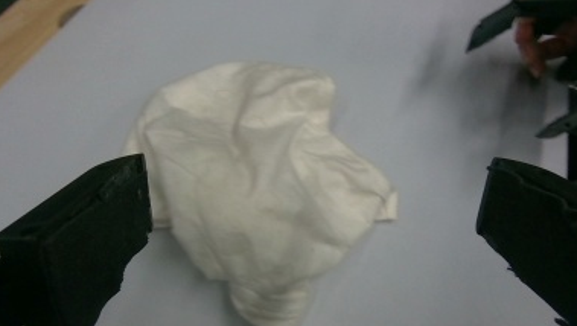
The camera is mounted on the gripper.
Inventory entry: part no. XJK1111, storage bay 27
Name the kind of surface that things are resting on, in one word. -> Table
What's the camera depth reading for point (73, 118) in centimetres? -> about 28.9 cm
What distance is the crumpled white cloth near (256, 172) from the camera at in centimetres? -> about 22.9 cm
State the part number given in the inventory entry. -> XJK1111
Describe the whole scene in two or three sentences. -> A crumpled cream-white cloth lies on a pale, smooth tabletop. Dark gripper jaws come in from the left and right edges, and more dark pointed parts are visible at the upper right beside what looks like some fingers. A strip of brown, wood-like surface shows in the upper left corner.
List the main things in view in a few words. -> Crumpled cream cloth, pale tabletop, dark gripper jaws
